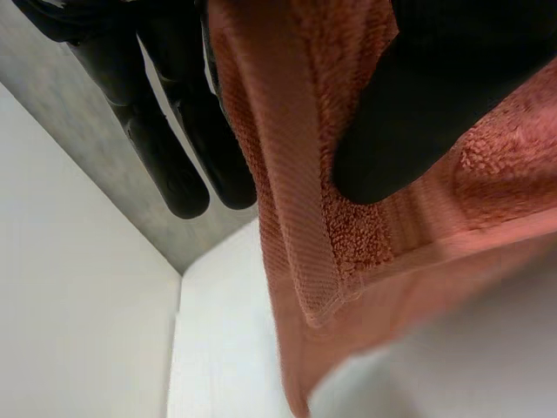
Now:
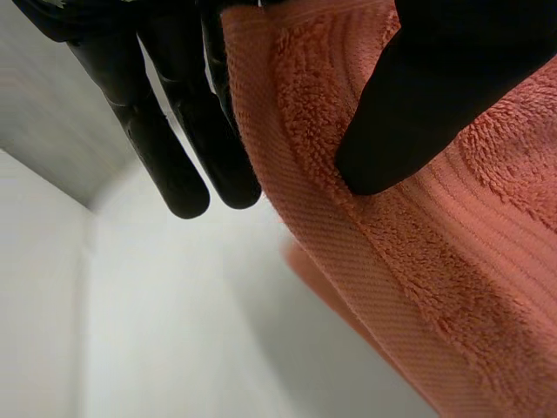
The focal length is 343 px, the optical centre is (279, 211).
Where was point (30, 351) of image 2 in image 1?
[137, 392]
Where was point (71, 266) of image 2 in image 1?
[167, 326]
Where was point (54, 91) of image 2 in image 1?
hidden
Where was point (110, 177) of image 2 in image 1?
[202, 252]
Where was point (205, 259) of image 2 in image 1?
[275, 342]
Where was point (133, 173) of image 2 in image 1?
[221, 253]
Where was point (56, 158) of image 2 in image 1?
[166, 234]
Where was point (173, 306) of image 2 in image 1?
[246, 376]
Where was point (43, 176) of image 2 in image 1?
[154, 246]
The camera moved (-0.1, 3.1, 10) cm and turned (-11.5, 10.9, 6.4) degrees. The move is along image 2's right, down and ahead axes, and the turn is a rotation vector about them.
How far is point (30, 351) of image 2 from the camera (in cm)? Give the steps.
Same point in image 1: (137, 392)
Lens distortion: small
Without the rotation = (137, 392) rotated by (11.5, -10.9, -6.4) degrees = (89, 342)
Parallax in x = 89 − 30 = 59 px
Pixels from centre = 89 − 279 = -190 px
Depth = (focal length × move right − pixels from centre × move ahead) ÷ parallax = (343 × (-0.1) − (-190) × 10) ÷ 59 = (-34.3 − (-1900)) ÷ 59 = 1865.7 ÷ 59 = 31.6 cm
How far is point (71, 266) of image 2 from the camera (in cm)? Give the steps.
Same point in image 1: (167, 326)
Lens distortion: small
Without the rotation = (167, 326) rotated by (11.5, -10.9, -6.4) degrees = (108, 275)
Parallax in x = 108 − 71 = 37 px
Pixels from centre = 108 − 279 = -171 px
Depth = (focal length × move right − pixels from centre × move ahead) ÷ parallax = (343 × (-0.1) − (-171) × 10) ÷ 37 = (-34.3 − (-1710)) ÷ 37 = 1675.7 ÷ 37 = 45.3 cm
